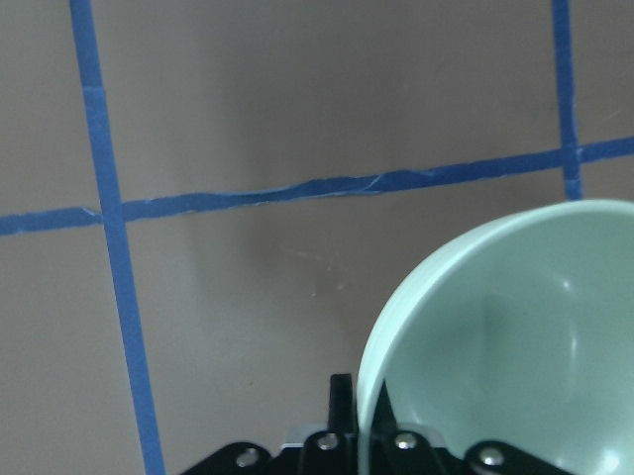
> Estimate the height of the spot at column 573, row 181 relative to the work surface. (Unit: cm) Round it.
Approximately 0 cm.
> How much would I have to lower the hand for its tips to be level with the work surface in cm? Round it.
Approximately 8 cm.
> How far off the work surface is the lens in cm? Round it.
Approximately 24 cm.
